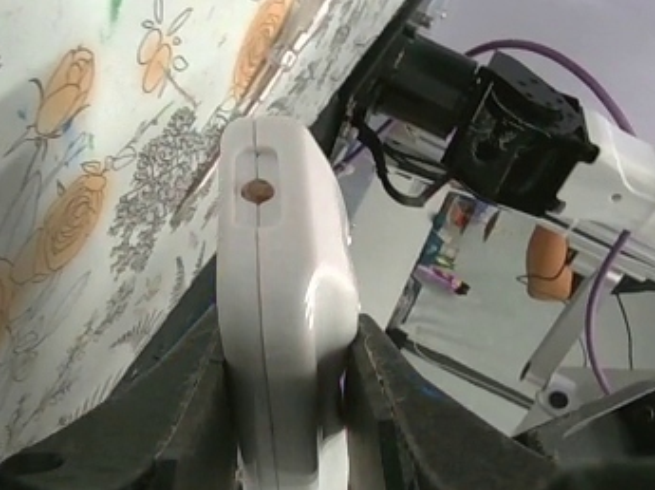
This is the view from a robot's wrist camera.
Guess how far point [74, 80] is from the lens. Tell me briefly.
It's 14.4 centimeters away.
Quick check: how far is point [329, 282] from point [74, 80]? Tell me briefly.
They're about 7.1 centimeters apart.
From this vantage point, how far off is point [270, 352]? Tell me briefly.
About 11.1 centimeters from the camera.
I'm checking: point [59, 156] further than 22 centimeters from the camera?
no
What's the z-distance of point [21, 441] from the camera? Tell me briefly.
The depth is 20.8 centimeters.
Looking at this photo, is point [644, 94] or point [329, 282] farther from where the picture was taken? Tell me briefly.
Point [644, 94] is further.
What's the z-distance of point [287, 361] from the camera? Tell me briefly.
It's 11.2 centimeters away.
